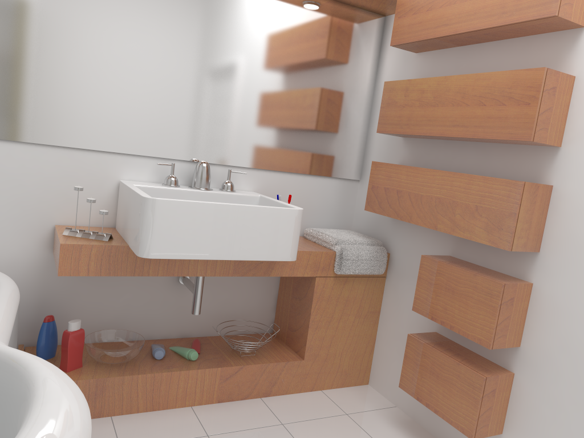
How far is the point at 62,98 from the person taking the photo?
2.07 m

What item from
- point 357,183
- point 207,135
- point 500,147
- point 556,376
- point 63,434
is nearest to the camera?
point 63,434

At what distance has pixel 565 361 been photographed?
67.9 inches

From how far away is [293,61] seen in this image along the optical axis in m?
2.51

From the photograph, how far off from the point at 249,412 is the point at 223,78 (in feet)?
4.97

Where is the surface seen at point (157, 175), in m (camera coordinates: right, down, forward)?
(-0.62, -0.20, 2.31)

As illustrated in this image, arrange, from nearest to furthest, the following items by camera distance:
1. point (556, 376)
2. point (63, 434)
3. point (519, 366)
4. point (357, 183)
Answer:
point (63, 434) → point (556, 376) → point (519, 366) → point (357, 183)

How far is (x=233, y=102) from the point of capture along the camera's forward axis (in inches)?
94.6

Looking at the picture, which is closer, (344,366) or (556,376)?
(556,376)

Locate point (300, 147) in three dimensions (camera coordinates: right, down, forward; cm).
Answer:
(5, -37, 261)

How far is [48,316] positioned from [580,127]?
214cm

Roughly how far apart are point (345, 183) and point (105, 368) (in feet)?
4.97

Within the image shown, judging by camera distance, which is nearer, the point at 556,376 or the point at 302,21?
the point at 556,376

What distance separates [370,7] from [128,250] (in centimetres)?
170

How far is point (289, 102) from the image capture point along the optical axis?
2538 mm

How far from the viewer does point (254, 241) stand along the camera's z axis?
199 cm

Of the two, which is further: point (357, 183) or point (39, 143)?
point (357, 183)

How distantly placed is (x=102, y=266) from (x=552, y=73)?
1740 mm

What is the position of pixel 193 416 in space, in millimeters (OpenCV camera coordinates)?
(-414, 830, 2131)

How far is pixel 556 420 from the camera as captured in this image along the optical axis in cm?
174

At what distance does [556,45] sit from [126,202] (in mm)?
1725

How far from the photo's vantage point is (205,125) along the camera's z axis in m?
2.36

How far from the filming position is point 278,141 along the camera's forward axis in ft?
8.36
